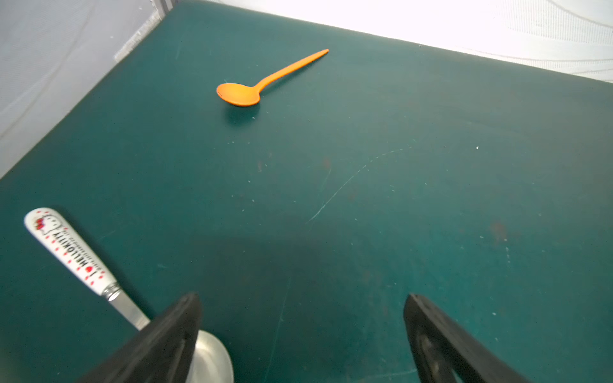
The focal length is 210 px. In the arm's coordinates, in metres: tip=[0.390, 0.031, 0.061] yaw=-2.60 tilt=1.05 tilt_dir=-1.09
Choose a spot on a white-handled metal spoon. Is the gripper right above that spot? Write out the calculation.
White-handled metal spoon: pixel (71, 252)
Spot straight below the gripper: (296, 316)
Error right in the picture ≈ -0.147 m
Error up in the picture ≈ 0.033 m
Picture right, in the arm's axes = (cos(yaw), sin(yaw)) = (cos(-2.60), sin(-2.60)) = (-0.857, -0.516)
Picture up, in the arm's axes = (-sin(yaw), cos(yaw)) = (0.516, -0.857)
Move = error right × picture right + error up × picture up = -0.147 × (-0.857, -0.516) + 0.033 × (0.516, -0.857) = (0.143, 0.048) m
New position = tip + move = (0.390, 0.031) + (0.143, 0.048) = (0.533, 0.079) m
Distance to move = √(0.143² + 0.048²) = 0.151 m
Lined up (within 0.02 m)? 0.151 ≥ 0.02, so no
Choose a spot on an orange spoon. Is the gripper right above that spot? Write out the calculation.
Orange spoon: pixel (245, 91)
Spot straight below the gripper: (296, 316)
Error right in the picture ≈ -0.060 m
Error up in the picture ≈ 0.201 m
Picture right, in the arm's axes = (cos(yaw), sin(yaw)) = (cos(-2.60), sin(-2.60)) = (-0.857, -0.516)
Picture up, in the arm's axes = (-sin(yaw), cos(yaw)) = (0.516, -0.857)
Move = error right × picture right + error up × picture up = -0.060 × (-0.857, -0.516) + 0.201 × (0.516, -0.857) = (0.155, -0.141) m
New position = tip + move = (0.390, 0.031) + (0.155, -0.141) = (0.545, -0.110) m
Distance to move = √(0.155² + (-0.141)²) = 0.210 m
Lined up (within 0.02 m)? 0.210 ≥ 0.02, so no
